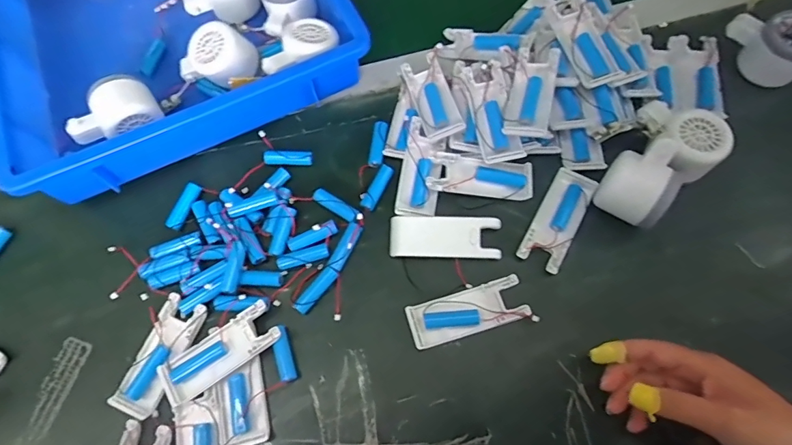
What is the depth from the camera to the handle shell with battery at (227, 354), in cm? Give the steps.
Edges: (168, 400), (277, 326)
True span across the line of sight ≈ 11.9 cm
Apparent span = sqrt((277 - 168)^2 + (400 - 326)^2) = 132 px
Focal length ≈ 450 px
Distance from the camera = focal length * true span / apparent span = 450 * 11.9 / 132 = 40.6 cm
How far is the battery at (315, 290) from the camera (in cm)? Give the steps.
Edges: (334, 269), (297, 311)
True span across the line of sight ≈ 5.4 cm
Apparent span = sqrt((334 - 297)^2 + (311 - 269)^2) = 56 px
Distance from the camera = focal length * true span / apparent span = 450 * 5.4 / 56 = 43.4 cm
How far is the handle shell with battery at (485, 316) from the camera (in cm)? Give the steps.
Edges: (413, 340), (529, 305)
True span across the line of sight ≈ 11.1 cm
Apparent span = sqrt((529 - 413)^2 + (340 - 305)^2) = 121 px
Distance from the camera = focal length * true span / apparent span = 450 * 11.1 / 121 = 41.3 cm
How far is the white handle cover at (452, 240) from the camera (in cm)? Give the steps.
Edges: (390, 227), (500, 228)
True span across the line of sight ≈ 10.7 cm
Apparent span = sqrt((500 - 390)^2 + (228 - 227)^2) = 110 px
Distance from the camera = focal length * true span / apparent span = 450 * 10.7 / 110 = 43.8 cm
